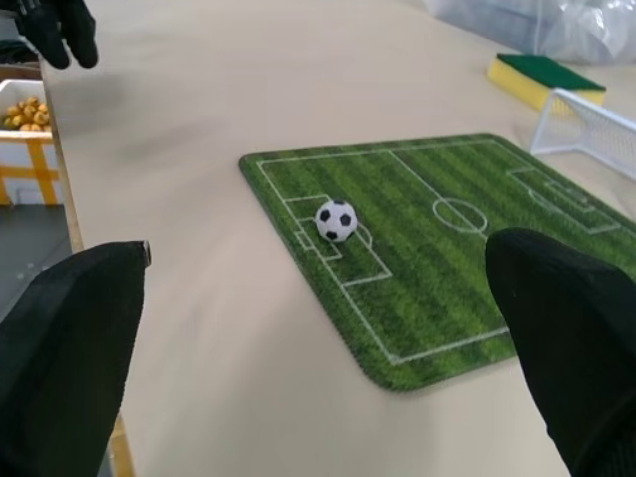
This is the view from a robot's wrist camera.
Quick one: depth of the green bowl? No green bowl in view, so I can't say.
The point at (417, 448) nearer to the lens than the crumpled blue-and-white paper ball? I don't see any crumpled blue-and-white paper ball in this image.
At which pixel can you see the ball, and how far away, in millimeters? (335, 220), 267mm
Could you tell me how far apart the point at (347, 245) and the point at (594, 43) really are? 536mm
